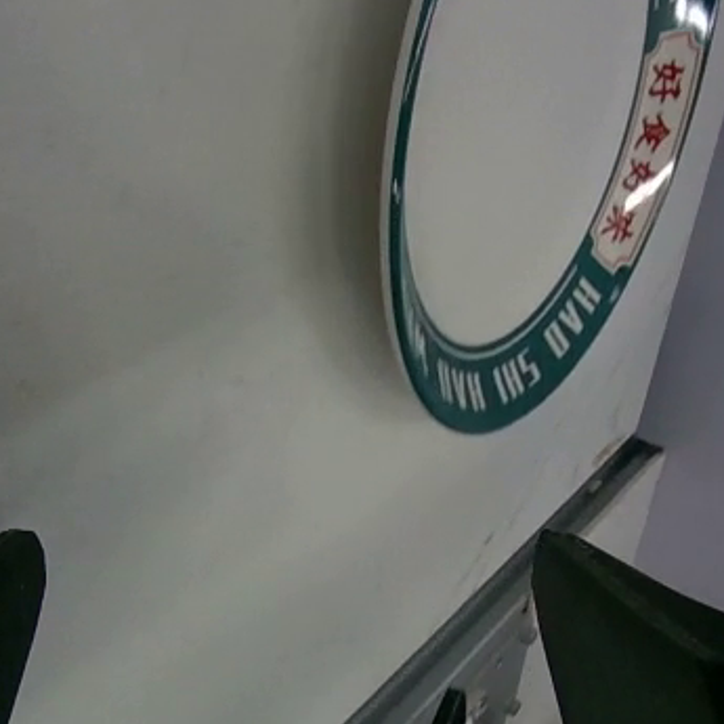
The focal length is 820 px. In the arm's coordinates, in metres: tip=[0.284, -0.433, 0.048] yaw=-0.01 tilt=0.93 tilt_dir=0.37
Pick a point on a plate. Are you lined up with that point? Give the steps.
Plate: pixel (550, 70)
Where the gripper would land if it went straight down: (128, 466)
Gap right in the picture ≈ 0.170 m
Gap up in the picture ≈ 0.058 m
Picture right, in the arm's axes = (cos(yaw), sin(yaw)) = (cos(-0.01), sin(-0.01)) = (1.000, -0.010)
Picture up, in the arm's axes = (-sin(yaw), cos(yaw)) = (0.010, 1.000)
Move = gap right × picture right + gap up × picture up = 0.170 × (1.000, -0.010) + 0.058 × (0.010, 1.000) = (0.171, 0.056) m
New position = tip + move = (0.284, -0.433) + (0.171, 0.056) = (0.455, -0.377) m
Distance to move = √(0.171² + 0.056²) = 0.180 m
Lined up (within 0.02 m)? 0.180 ≥ 0.02, so no
